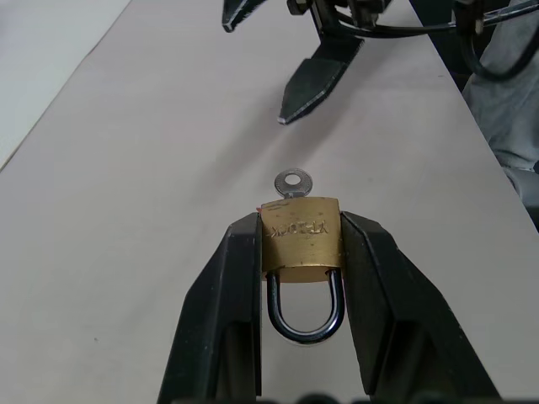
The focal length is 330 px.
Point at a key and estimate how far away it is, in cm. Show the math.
Pixel: (291, 181)
Endpoints: (275, 185), (311, 181)
Size in pixels = sqrt((311 - 275)^2 + (185 - 181)^2) = 36 px
Physical size ≈ 1.3 cm
Distance from the camera = focal length * physical size / size in pixels = 330 * 1.3 / 36 = 11.9 cm
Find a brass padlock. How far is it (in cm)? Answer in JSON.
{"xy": [300, 236], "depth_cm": 9.2}
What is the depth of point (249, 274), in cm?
7.0
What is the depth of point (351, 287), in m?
0.087
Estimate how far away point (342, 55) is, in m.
0.191
